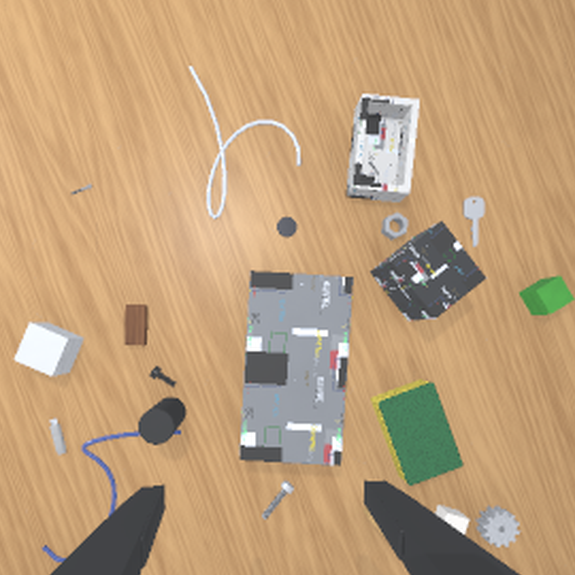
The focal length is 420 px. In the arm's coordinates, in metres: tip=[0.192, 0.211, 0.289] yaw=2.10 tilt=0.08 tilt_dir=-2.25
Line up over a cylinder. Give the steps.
Cylinder: pixel (162, 420)
Spot straight below the gripper: (255, 391)
Error right in the picture ≈ -0.094 m
Error up in the picture ≈ -0.027 m
Picture right, in the arm's axes = (cos(yaw), sin(yaw)) = (cos(2.10), sin(2.10)) = (-0.505, 0.863)
Picture up, in the arm's axes = (-sin(yaw), cos(yaw)) = (-0.863, -0.505)
Move = error right × picture right + error up × picture up = -0.094 × (-0.505, 0.863) + (-0.027) × (-0.863, -0.505) = (0.071, -0.067) m
Target = tip + move = (0.192, 0.211) + (0.071, -0.067) = (0.263, 0.144) m
Length of the move = √(0.071² + (-0.067)²) = 0.098 m
Already lined up (within 0.02 m)? 0.098 ≥ 0.02, so no
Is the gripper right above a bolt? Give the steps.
Bolt: pixel (277, 499)
Spot straight below the gripper: (255, 391)
Error right in the picture ≈ 0.027 m
Error up in the picture ≈ -0.138 m
Picture right, in the arm's axes = (cos(yaw), sin(yaw)) = (cos(2.10), sin(2.10)) = (-0.505, 0.863)
Picture up, in the arm's axes = (-sin(yaw), cos(yaw)) = (-0.863, -0.505)
Move = error right × picture right + error up × picture up = 0.027 × (-0.505, 0.863) + (-0.138) × (-0.863, -0.505) = (0.105, 0.093) m
Target = tip + move = (0.192, 0.211) + (0.105, 0.093) = (0.297, 0.304) m
Length of the move = √(0.105² + 0.093²) = 0.140 m
Lined up (within 0.02 m)? 0.140 ≥ 0.02, so no
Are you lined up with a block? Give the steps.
Block: pixel (135, 324)
Spot straight below the gripper: (255, 391)
Error right in the picture ≈ -0.139 m
Error up in the picture ≈ 0.071 m
Picture right, in the arm's axes = (cos(yaw), sin(yaw)) = (cos(2.10), sin(2.10)) = (-0.505, 0.863)
Picture up, in the arm's axes = (-sin(yaw), cos(yaw)) = (-0.863, -0.505)
Move = error right × picture right + error up × picture up = -0.139 × (-0.505, 0.863) + 0.071 × (-0.863, -0.505) = (0.009, -0.156) m
Target = tip + move = (0.192, 0.211) + (0.009, -0.156) = (0.201, 0.055) m
Length of the move = √(0.009² + (-0.156)²) = 0.156 m
Lined up (within 0.02 m)? 0.156 ≥ 0.02, so no
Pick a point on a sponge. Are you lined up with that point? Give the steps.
Sponge: pixel (416, 431)
Spot straight below the gripper: (255, 391)
Error right in the picture ≈ 0.182 m
Error up in the picture ≈ -0.052 m
Picture right, in the arm's axes = (cos(yaw), sin(yaw)) = (cos(2.10), sin(2.10)) = (-0.505, 0.863)
Picture up, in the arm's axes = (-sin(yaw), cos(yaw)) = (-0.863, -0.505)
Move = error right × picture right + error up × picture up = 0.182 × (-0.505, 0.863) + (-0.052) × (-0.863, -0.505) = (-0.047, 0.183) m
Target = tip + move = (0.192, 0.211) + (-0.047, 0.183) = (0.145, 0.394) m
Length of the move = √((-0.047)² + 0.183²) = 0.189 m
Lined up (within 0.02 m)? 0.189 ≥ 0.02, so no
